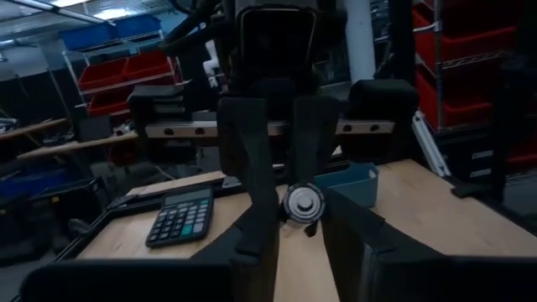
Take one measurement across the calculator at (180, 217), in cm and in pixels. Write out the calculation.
Physical size ≈ 11.9 cm
Endpoints: (154, 222), (212, 213)
Size in pixels = √((212 − 154)² + (222 − 213)²) = 59 px
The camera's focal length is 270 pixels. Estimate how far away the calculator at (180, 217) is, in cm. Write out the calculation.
Depth = focal length × physical size ÷ size in pixels = 270 × 11.9 ÷ 59 = 54.5 cm
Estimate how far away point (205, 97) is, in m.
3.427
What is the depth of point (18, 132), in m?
2.814
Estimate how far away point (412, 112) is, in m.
0.179
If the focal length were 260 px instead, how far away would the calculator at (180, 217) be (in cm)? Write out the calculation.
Depth = focal length × physical size ÷ size in pixels = 260 × 11.9 ÷ 59 = 52.4 cm
